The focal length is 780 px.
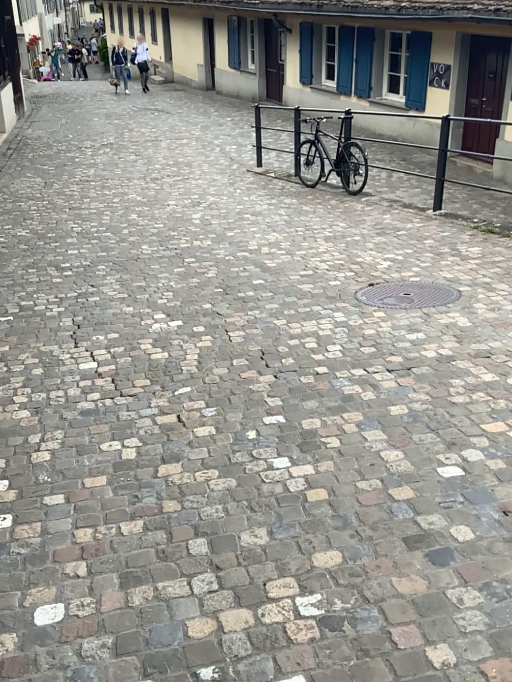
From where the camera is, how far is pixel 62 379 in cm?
422

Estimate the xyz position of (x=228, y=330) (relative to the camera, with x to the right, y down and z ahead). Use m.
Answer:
(-0.17, -0.06, 4.82)

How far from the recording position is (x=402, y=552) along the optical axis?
2539 millimetres

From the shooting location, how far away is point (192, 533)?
2.75 metres

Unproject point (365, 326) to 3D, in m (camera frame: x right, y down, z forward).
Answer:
(0.67, -0.09, 4.79)

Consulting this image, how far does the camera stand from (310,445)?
11.0ft

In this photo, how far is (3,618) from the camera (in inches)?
92.7

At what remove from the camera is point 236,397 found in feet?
12.8

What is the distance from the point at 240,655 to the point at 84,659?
0.42m

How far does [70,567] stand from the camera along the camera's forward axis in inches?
102

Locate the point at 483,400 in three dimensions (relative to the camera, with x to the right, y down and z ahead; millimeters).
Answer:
(1073, 283, 3668)

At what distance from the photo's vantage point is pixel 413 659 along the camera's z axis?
2.06 m

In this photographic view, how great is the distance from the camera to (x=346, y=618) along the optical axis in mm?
2240
